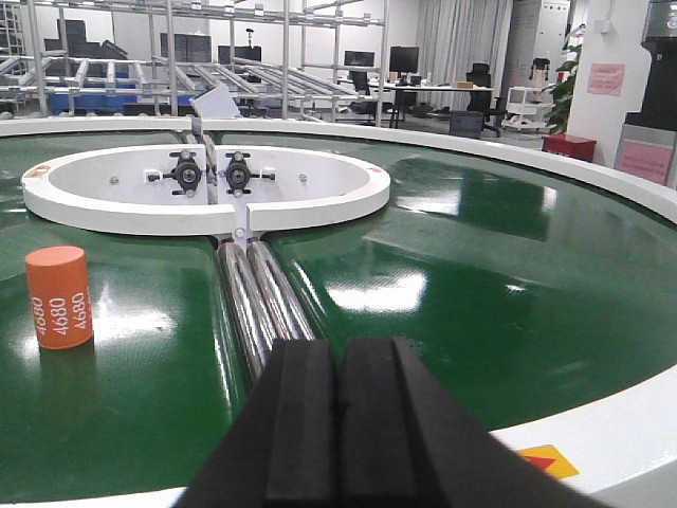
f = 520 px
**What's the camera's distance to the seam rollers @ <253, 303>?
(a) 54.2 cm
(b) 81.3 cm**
(a) 54.2 cm

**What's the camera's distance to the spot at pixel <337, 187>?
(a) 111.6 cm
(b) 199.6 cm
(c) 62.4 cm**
(a) 111.6 cm

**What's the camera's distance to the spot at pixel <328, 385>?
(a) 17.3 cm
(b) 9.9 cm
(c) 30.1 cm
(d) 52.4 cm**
(b) 9.9 cm

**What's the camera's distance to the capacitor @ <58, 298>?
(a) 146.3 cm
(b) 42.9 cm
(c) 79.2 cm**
(b) 42.9 cm

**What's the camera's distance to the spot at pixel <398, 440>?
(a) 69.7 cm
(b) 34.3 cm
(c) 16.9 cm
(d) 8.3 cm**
(d) 8.3 cm

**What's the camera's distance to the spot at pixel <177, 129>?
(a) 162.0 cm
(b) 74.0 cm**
(a) 162.0 cm

